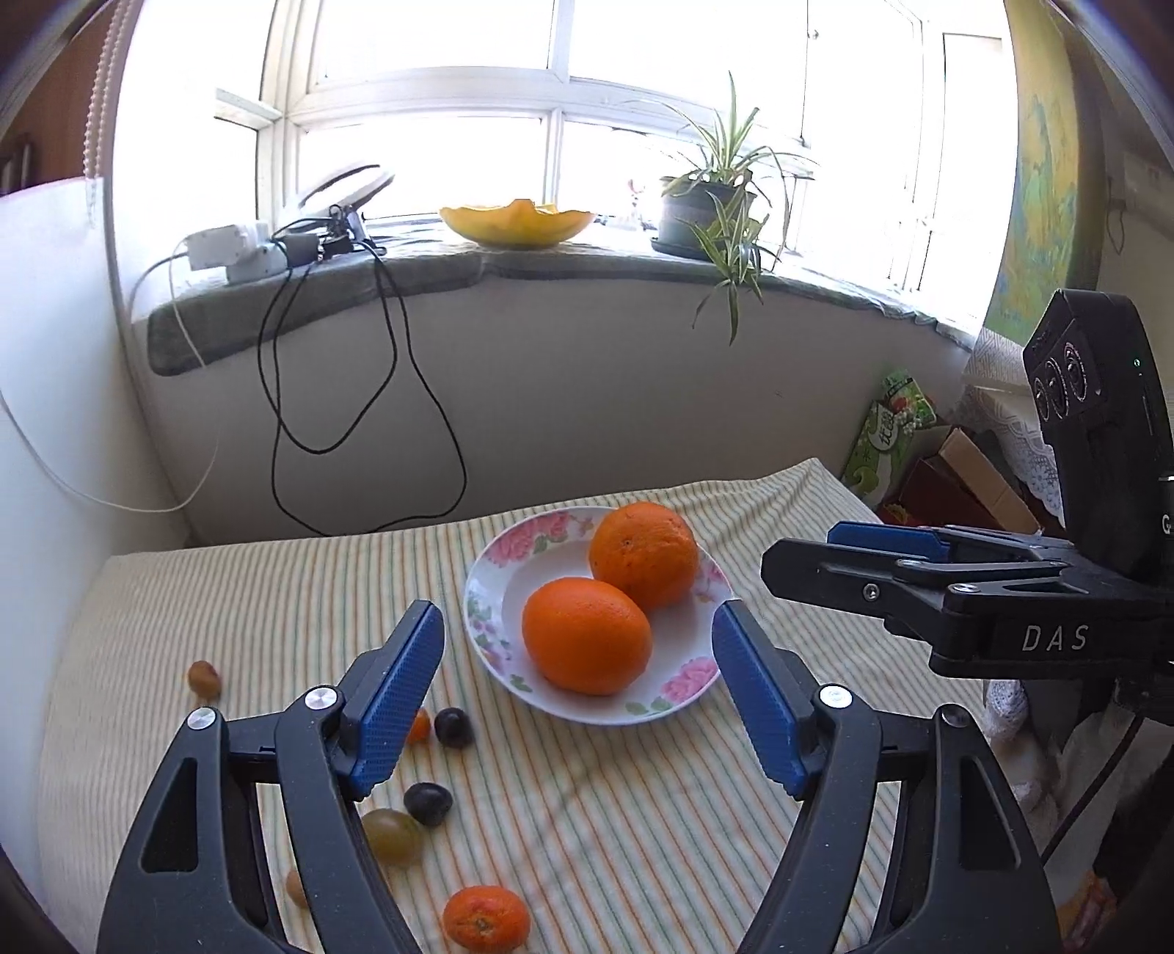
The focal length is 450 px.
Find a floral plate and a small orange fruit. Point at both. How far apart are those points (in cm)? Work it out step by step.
Floral plate: at (544, 548), depth: about 32.9 cm
Small orange fruit: at (585, 634), depth: about 22.4 cm
Offset in the image plane: about 4.2 cm
Depth offset = 32.9 - 22.4 = 10.5 cm
Total distance = sqrt(offset in the image plane^2 + depth offset^2) = sqrt(4.2^2 + 10.5^2) = 11.3 cm
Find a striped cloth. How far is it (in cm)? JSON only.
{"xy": [642, 839], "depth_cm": 18.0}
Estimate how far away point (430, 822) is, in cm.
17.3
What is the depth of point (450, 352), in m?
0.469
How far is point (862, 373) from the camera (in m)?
0.684
